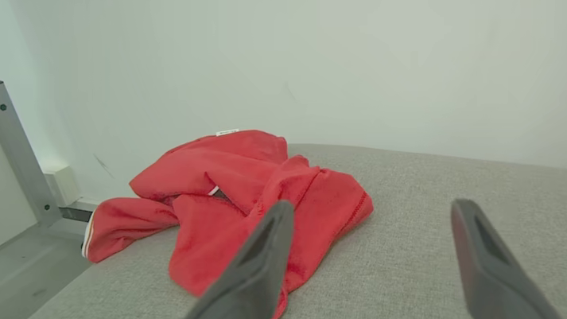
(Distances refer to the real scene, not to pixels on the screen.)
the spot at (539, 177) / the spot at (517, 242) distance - 14 cm
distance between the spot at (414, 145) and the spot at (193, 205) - 41 cm
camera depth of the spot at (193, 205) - 34 cm
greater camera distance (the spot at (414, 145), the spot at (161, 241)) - the spot at (414, 145)
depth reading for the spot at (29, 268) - 92 cm
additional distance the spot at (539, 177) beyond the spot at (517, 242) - 10 cm
